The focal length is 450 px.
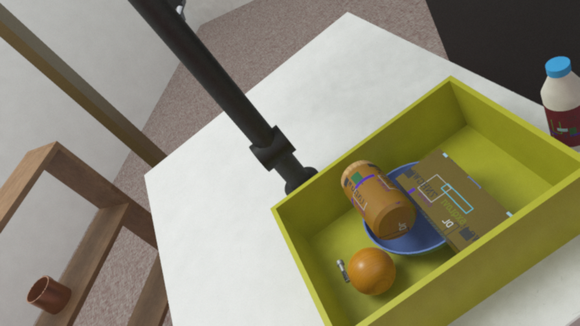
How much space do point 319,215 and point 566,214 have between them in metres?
0.408

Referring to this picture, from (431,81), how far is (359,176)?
1.226 feet

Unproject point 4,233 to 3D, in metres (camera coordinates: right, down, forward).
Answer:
(-1.594, 0.396, 2.494)

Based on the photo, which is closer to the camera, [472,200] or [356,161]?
[472,200]

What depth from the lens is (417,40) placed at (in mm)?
2313

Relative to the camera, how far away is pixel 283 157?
0.868 meters

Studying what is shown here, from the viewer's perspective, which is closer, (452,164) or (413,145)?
(452,164)

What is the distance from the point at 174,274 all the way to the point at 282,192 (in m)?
0.316

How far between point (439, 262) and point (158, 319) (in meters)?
1.141

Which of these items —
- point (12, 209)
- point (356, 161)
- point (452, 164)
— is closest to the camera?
point (452, 164)

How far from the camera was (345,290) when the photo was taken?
76.2 cm

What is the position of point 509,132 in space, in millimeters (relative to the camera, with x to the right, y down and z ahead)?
(343, -48, 696)

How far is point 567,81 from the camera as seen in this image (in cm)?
62.3

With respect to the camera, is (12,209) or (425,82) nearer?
(425,82)

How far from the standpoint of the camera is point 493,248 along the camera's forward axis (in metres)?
0.574

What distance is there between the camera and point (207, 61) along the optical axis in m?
0.749

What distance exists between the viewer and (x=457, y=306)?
0.622 meters

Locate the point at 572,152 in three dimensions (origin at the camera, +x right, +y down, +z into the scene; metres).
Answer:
(0.365, -0.014, 0.576)

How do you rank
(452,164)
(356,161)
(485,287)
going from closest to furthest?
1. (485,287)
2. (452,164)
3. (356,161)

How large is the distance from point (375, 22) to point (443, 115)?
1.981 meters

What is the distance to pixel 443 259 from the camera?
27.77 inches

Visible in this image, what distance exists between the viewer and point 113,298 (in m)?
2.294

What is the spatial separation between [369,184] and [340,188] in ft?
0.404
